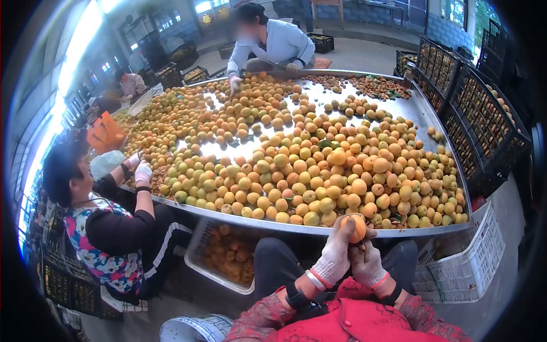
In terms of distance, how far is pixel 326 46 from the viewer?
7.197 ft

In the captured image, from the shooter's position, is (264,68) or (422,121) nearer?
(422,121)

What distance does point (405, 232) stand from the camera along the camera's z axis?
1.395ft

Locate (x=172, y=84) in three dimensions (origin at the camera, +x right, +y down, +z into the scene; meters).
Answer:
(-1.366, -1.093, 1.802)

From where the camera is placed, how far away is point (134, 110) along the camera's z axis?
47.39 inches

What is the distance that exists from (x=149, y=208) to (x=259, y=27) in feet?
4.11

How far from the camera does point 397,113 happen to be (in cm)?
77.3

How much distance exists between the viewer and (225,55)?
8.605ft

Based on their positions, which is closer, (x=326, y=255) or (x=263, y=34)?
(x=326, y=255)

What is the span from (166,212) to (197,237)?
23.1 centimetres

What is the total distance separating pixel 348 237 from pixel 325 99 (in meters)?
0.82

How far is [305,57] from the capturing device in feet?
3.47

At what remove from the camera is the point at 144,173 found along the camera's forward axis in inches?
24.13

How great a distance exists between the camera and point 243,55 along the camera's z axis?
3.594 ft

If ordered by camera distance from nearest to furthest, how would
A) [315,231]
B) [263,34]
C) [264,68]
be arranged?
[315,231] → [263,34] → [264,68]

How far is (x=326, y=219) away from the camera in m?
0.52

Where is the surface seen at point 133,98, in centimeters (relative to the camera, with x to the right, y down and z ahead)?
(-189.6, -91.8, 160.4)

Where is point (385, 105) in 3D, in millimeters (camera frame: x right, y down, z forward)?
(623, -360, 823)

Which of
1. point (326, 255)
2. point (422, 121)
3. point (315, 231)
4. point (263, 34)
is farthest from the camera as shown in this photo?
point (263, 34)

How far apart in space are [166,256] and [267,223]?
0.49m

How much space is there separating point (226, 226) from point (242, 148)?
0.39 metres

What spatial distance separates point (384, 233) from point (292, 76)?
1094 millimetres
